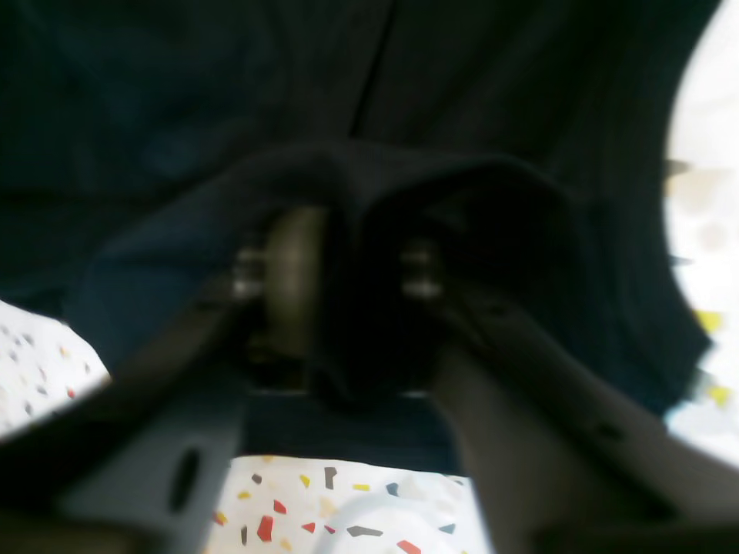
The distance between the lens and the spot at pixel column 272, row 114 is 6.0 inches.
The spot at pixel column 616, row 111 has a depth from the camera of 4.8 inches.
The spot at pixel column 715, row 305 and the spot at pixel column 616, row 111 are 3.0 inches apart.
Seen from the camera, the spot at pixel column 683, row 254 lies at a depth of 5.4 inches.
